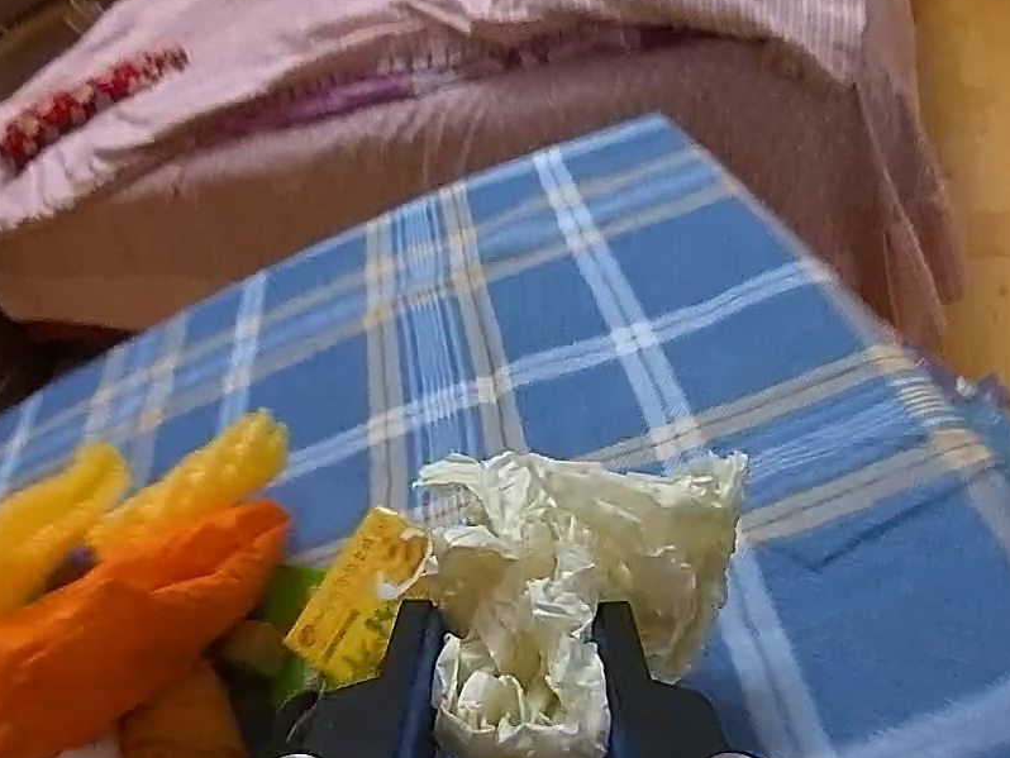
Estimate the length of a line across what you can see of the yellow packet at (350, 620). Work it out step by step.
Real size: about 4.3 cm
Edges: (312, 679), (413, 524)
Size in the image = sqrt((413 - 312)^2 + (679 - 524)^2) = 185 px
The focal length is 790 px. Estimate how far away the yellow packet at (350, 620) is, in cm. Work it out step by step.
Depth = focal length * real size / size in the image = 790 * 4.3 / 185 = 18.4 cm
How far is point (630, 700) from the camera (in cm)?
9.1
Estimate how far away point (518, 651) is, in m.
0.117
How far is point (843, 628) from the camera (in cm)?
15.4
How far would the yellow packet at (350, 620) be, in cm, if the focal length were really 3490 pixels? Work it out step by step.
Depth = focal length * real size / size in the image = 3490 * 4.3 / 185 = 81.1 cm
